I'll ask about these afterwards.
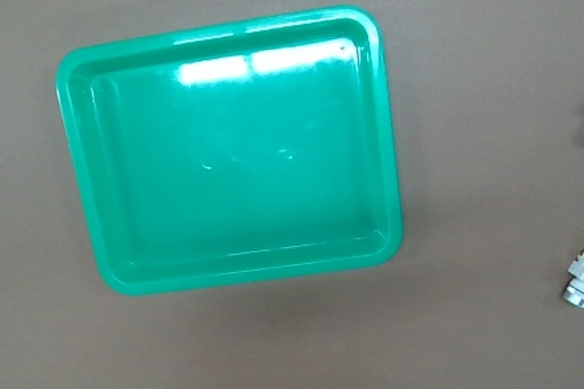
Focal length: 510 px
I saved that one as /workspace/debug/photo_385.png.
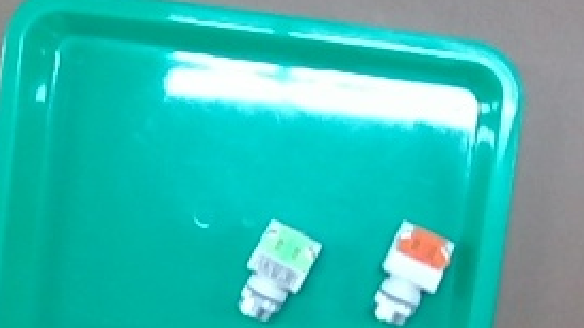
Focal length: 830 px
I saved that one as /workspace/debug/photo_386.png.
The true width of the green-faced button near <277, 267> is 4 cm.
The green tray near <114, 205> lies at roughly 56 cm from the camera.
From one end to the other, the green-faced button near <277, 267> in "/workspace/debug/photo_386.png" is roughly 6 cm.
